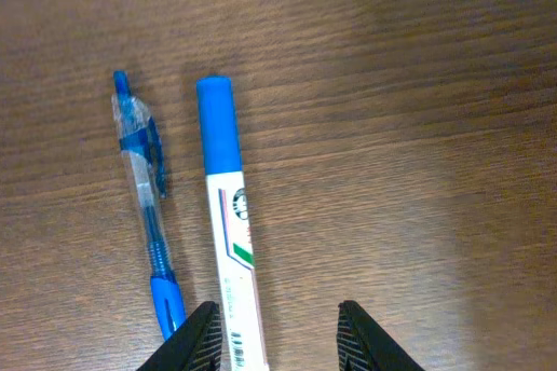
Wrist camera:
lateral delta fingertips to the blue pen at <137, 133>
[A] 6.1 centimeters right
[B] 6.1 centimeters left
[B]
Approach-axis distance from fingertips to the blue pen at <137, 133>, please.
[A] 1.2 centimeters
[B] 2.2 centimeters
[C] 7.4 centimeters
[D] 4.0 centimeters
[C]
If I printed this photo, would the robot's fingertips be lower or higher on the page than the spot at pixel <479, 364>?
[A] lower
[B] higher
[B]
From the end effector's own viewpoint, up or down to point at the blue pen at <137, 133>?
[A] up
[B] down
[A]
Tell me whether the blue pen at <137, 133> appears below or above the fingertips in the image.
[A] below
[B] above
[B]
